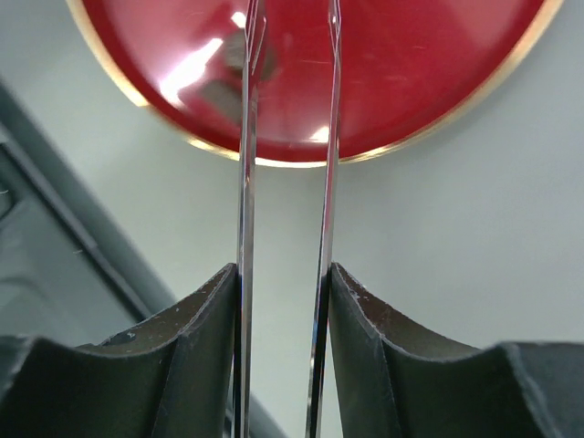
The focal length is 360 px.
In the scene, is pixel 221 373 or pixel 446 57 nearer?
pixel 221 373

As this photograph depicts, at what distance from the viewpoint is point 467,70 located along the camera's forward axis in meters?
0.218

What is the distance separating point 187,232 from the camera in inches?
10.46

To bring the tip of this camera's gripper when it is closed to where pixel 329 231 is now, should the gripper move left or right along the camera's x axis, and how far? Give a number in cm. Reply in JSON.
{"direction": "right", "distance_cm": 3.0}

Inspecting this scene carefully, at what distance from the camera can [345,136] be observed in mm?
233

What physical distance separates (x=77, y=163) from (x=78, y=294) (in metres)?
0.105

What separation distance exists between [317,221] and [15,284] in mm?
256

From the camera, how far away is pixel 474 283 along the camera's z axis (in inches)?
9.62

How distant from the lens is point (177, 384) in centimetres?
6.1

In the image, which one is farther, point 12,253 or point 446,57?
point 12,253

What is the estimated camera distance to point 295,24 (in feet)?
0.746

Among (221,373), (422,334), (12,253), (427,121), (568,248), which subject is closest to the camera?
(422,334)

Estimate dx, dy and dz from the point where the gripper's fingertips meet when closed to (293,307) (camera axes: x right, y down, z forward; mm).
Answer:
(5, 43, 116)

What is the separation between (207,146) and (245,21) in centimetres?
8.3

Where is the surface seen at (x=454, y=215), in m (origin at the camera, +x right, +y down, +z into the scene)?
(0.109, -0.004, 0.239)

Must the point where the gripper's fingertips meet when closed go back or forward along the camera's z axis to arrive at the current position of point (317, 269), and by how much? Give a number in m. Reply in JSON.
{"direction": "forward", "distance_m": 0.108}

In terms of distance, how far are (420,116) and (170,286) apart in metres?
0.215

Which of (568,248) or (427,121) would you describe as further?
(568,248)

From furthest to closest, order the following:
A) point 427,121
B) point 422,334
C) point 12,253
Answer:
point 12,253
point 427,121
point 422,334

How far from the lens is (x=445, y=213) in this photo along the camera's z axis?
9.42 inches

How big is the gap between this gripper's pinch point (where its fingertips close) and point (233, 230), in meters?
0.119

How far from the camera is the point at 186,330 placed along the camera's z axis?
0.078 meters

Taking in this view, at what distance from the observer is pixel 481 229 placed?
0.238m

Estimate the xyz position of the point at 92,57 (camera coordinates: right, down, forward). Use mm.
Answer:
(-143, -118, 253)

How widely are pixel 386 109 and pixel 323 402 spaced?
22.1 centimetres

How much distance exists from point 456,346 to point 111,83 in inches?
10.85

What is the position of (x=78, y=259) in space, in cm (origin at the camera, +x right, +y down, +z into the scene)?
(-17.0, 3.0, 28.3)
